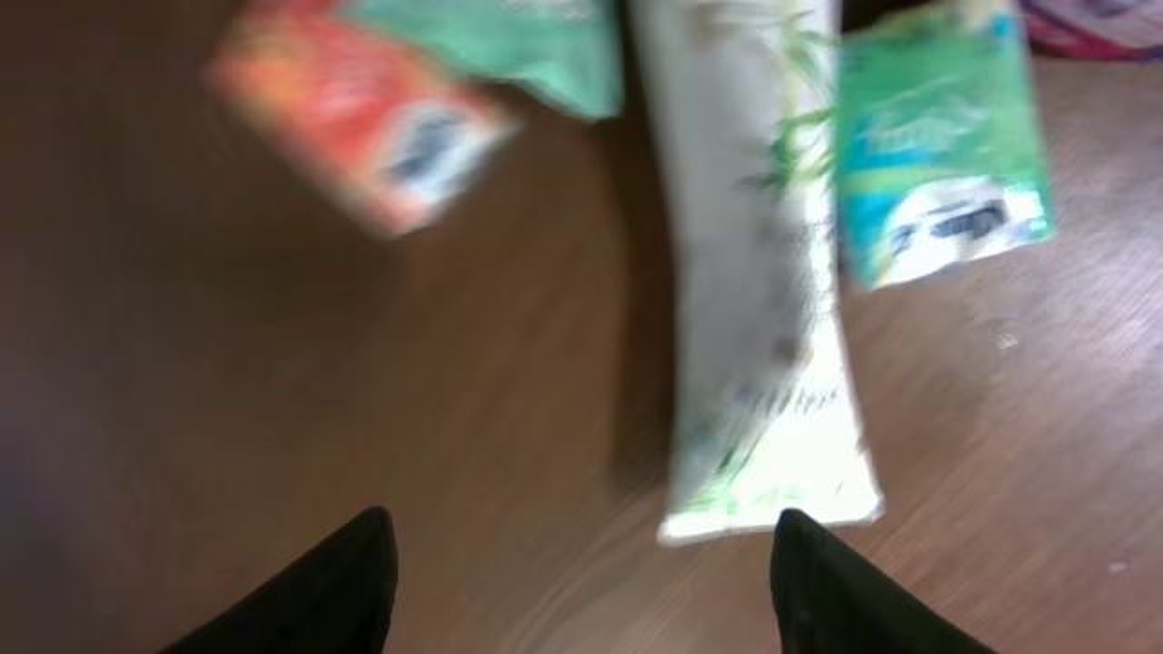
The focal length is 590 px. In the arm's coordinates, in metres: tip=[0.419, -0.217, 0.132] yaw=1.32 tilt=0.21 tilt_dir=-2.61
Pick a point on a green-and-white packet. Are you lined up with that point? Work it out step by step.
Green-and-white packet: at (936, 135)
Where the gripper would land: (632, 316)
Error right in the image ≈ 0.086 m
Error up in the image ≈ 0.066 m
Image right, in the arm's axes = (cos(yaw), sin(yaw)) = (cos(1.32), sin(1.32)) = (0.248, 0.969)
Image up, in the arm's axes = (-sin(yaw), cos(yaw)) = (-0.969, 0.248)
Move = error right * image right + error up * image up = 0.086 * (0.248, 0.969) + 0.066 * (-0.969, 0.248) = (-0.043, 0.100) m
Goal = tip + move = (0.419, -0.217) + (-0.043, 0.100) = (0.376, -0.117) m
Length of the move = sqrt((-0.043)^2 + 0.100^2) = 0.109 m
Lined up (within 0.02 m)? 0.109 >= 0.02, so no
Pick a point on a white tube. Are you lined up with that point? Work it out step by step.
White tube: at (755, 273)
Where the gripper would land: (632, 316)
Error right in the image ≈ 0.042 m
Error up in the image ≈ 0.022 m
Image right, in the arm's axes = (cos(yaw), sin(yaw)) = (cos(1.32), sin(1.32)) = (0.248, 0.969)
Image up, in the arm's axes = (-sin(yaw), cos(yaw)) = (-0.969, 0.248)
Move = error right * image right + error up * image up = 0.042 * (0.248, 0.969) + 0.022 * (-0.969, 0.248) = (-0.011, 0.046) m
Goal = tip + move = (0.419, -0.217) + (-0.011, 0.046) = (0.408, -0.171) m
Length of the move = sqrt((-0.011)^2 + 0.046^2) = 0.047 m
Lined up (within 0.02 m)? 0.047 >= 0.02, so no
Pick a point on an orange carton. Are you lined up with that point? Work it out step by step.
Orange carton: at (355, 109)
Where the gripper would land: (632, 316)
Error right in the image ≈ -0.090 m
Error up in the image ≈ 0.074 m
Image right, in the arm's axes = (cos(yaw), sin(yaw)) = (cos(1.32), sin(1.32)) = (0.248, 0.969)
Image up, in the arm's axes = (-sin(yaw), cos(yaw)) = (-0.969, 0.248)
Move = error right * image right + error up * image up = -0.090 * (0.248, 0.969) + 0.074 * (-0.969, 0.248) = (-0.094, -0.069) m
Goal = tip + move = (0.419, -0.217) + (-0.094, -0.069) = (0.325, -0.286) m
Length of the move = sqrt((-0.094)^2 + (-0.069)^2) = 0.117 m
Lined up (within 0.02 m)? 0.117 >= 0.02, so no
